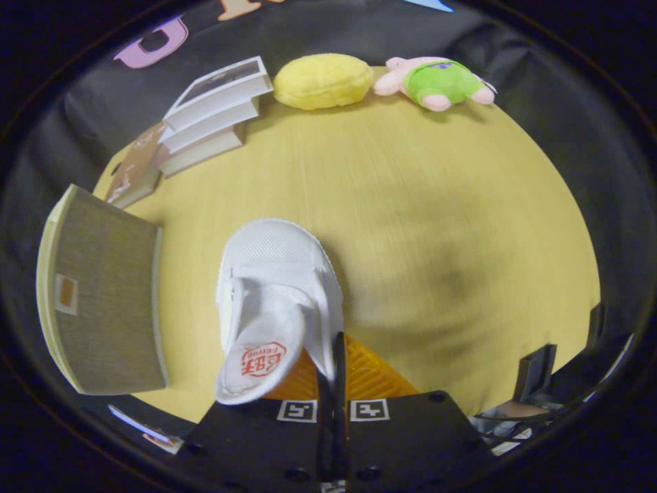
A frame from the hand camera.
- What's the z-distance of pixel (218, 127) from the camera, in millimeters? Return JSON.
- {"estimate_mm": 273}
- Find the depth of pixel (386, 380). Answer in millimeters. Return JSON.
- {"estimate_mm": 84}
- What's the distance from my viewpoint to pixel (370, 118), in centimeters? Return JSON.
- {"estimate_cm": 29.9}
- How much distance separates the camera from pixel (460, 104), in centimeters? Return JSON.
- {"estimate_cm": 30.1}
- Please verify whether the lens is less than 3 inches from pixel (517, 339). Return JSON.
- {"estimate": false}
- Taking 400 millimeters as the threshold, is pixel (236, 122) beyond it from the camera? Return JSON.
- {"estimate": false}
